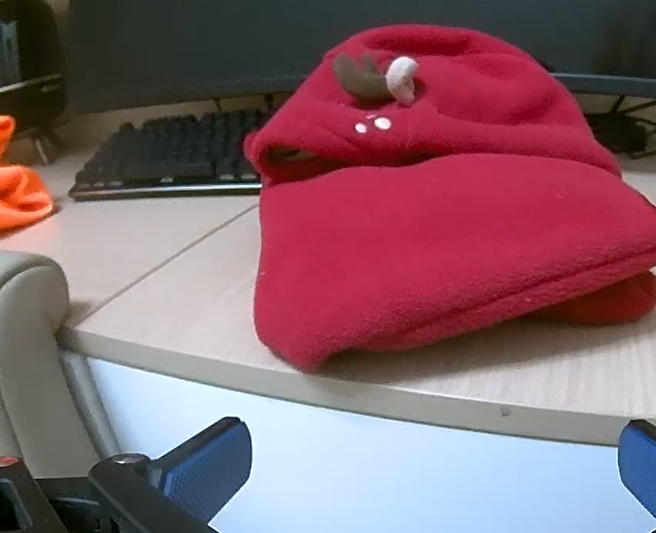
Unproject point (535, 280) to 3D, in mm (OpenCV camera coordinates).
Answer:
(74, 5, 198)

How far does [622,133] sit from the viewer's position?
0.476 metres

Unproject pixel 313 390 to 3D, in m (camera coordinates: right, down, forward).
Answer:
(-0.007, 0.051, 0.235)

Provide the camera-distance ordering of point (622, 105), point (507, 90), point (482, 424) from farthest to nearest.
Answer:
point (622, 105) > point (507, 90) > point (482, 424)

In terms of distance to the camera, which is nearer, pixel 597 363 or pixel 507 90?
pixel 597 363

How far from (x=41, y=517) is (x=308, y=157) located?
23.4 cm

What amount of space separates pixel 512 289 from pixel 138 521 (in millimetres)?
159

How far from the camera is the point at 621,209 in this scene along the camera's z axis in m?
0.198

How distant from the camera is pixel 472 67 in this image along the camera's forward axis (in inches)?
11.88

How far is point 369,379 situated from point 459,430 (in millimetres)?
40

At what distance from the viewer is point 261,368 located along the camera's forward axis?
244mm

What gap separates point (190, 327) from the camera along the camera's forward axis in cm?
28.2

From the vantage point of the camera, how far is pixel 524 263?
0.199 m

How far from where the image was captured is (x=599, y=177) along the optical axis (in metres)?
0.210

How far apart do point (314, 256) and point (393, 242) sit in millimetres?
36

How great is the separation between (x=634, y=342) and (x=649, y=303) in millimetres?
21

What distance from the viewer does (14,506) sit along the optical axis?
83 millimetres

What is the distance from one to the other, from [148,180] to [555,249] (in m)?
0.412

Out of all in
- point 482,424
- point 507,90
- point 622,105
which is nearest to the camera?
point 482,424

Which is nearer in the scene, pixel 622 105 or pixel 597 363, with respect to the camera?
pixel 597 363

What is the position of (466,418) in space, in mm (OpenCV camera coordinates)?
(51, 57, 207)

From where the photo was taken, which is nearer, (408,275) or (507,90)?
(408,275)

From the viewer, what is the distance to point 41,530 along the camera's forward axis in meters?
0.070
